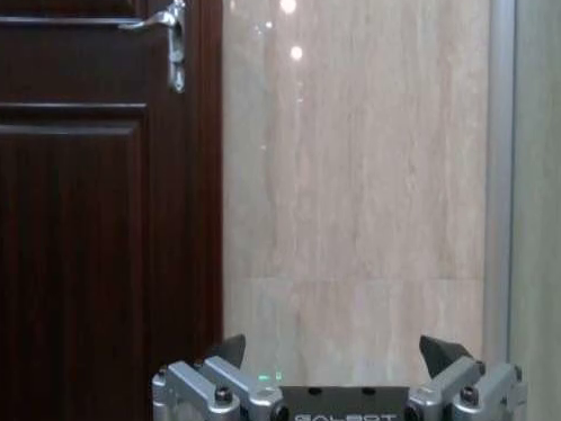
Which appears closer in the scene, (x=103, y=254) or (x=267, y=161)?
(x=267, y=161)

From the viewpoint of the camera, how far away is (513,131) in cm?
61.4

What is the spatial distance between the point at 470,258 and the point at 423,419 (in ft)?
2.045

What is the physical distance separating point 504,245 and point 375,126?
286 mm

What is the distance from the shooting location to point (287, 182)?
0.684 meters

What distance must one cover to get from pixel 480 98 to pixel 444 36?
112 millimetres

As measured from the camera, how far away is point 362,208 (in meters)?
0.672

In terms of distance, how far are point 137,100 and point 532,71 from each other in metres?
0.774

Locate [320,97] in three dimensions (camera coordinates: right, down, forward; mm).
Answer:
(77, -159, 679)

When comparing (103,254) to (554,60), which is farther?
(103,254)

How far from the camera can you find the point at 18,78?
82.6 cm

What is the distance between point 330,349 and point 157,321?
1.285 feet

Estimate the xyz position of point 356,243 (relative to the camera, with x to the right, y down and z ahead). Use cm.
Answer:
(14.5, 4.8, 67.3)

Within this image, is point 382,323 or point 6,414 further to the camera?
point 6,414

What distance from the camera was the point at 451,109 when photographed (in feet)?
2.162

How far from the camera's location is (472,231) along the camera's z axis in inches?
25.75

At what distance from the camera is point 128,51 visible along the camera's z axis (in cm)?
80.9

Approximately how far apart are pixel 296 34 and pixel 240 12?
10.9cm

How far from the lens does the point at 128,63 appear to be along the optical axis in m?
0.809

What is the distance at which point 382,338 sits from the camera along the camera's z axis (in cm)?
66.7

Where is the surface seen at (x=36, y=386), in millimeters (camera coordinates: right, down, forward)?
(-539, 295, 837)
